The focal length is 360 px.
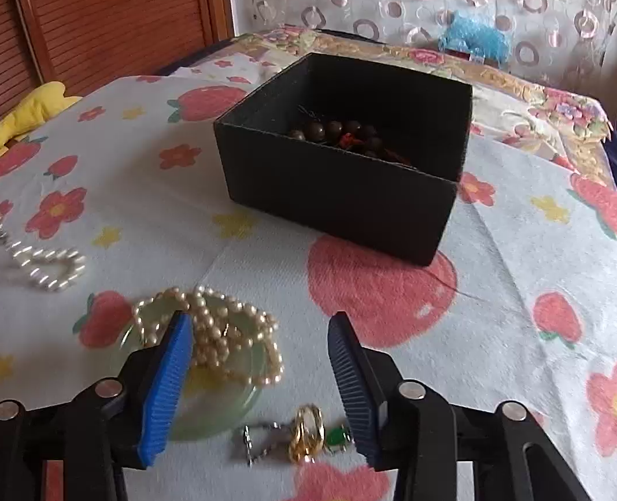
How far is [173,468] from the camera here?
116mm

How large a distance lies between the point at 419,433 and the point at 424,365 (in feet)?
0.28

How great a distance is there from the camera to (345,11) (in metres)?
1.72

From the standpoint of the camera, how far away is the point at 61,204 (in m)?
0.22

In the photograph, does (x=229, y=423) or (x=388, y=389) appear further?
(x=229, y=423)

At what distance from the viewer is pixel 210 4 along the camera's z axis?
109.1 centimetres

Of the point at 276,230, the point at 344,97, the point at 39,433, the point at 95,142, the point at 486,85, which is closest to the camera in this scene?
the point at 39,433

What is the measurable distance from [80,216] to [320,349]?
185 millimetres

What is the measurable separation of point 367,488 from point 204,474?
6.3 cm

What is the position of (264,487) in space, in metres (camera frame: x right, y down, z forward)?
(-0.013, 0.091, 0.113)

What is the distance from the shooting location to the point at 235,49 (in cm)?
107.0

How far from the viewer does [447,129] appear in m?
0.23

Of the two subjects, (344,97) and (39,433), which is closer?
(39,433)

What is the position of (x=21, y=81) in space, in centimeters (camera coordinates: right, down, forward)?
(-70.5, -42.5, 59.9)

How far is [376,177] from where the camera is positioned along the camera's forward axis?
15.6 cm

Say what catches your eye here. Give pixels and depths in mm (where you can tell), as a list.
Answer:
- ring [307, 432]
- table [521, 260]: 185 mm

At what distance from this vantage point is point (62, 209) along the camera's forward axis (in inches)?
8.53

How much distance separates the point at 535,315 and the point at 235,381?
0.15 metres
